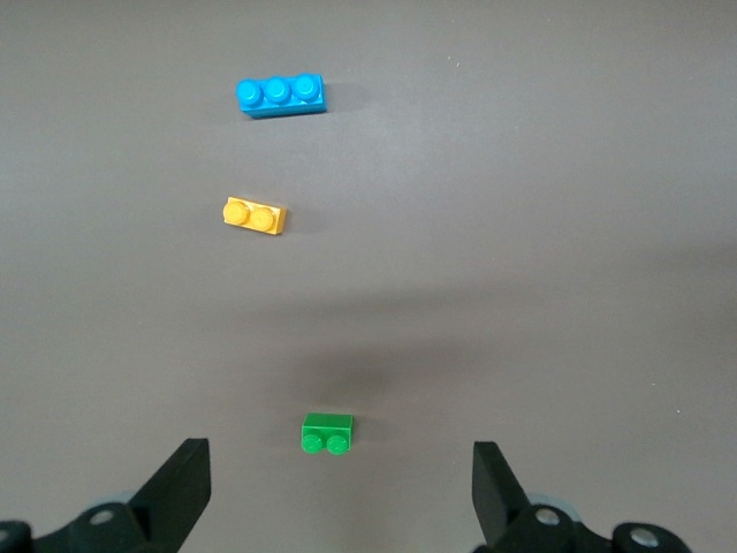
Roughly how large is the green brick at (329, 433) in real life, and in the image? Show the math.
True size ≈ 6.4 cm
Opposite edges: (301, 432), (351, 435)
Apparent size = √((351 - 301)² + (435 - 432)²) = 50 px
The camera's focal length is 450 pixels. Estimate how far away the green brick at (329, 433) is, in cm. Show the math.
Distance = focal length × true size / apparent size = 450 × 6.4 / 50 = 57.6 cm
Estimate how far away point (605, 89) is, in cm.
52.3
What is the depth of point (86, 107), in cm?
53.7
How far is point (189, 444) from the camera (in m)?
0.205
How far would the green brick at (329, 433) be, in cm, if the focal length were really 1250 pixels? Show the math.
Distance = focal length × true size / apparent size = 1250 × 6.4 / 50 = 160.0 cm
